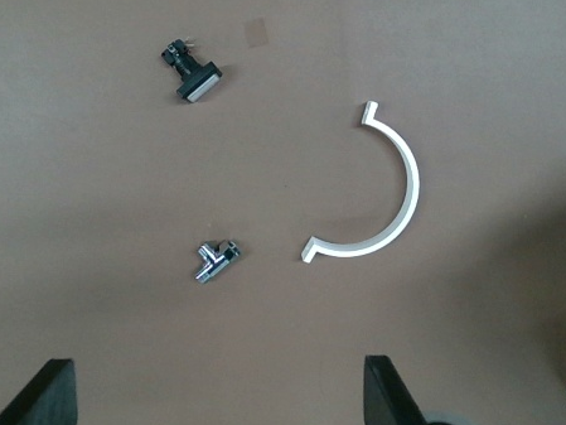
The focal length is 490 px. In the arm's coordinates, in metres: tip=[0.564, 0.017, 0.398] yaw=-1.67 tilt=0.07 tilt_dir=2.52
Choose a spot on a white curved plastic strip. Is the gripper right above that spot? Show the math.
White curved plastic strip: pixel (412, 184)
Spot straight below the gripper: (257, 185)
Error right in the image ≈ 0.175 m
Error up in the image ≈ -0.001 m
Image right, in the arm's axes = (cos(yaw), sin(yaw)) = (cos(-1.67), sin(-1.67)) = (-0.099, -0.995)
Image up, in the arm's axes = (-sin(yaw), cos(yaw)) = (0.995, -0.099)
Move = error right × image right + error up × image up = 0.175 × (-0.099, -0.995) + (-0.001) × (0.995, -0.099) = (-0.018, -0.174) m
Target = tip + move = (0.564, 0.017) + (-0.018, -0.174) = (0.546, -0.157) m
Length of the move = √((-0.018)² + (-0.174)²) = 0.175 m
Lined up (within 0.02 m)? 0.175 ≥ 0.02, so no
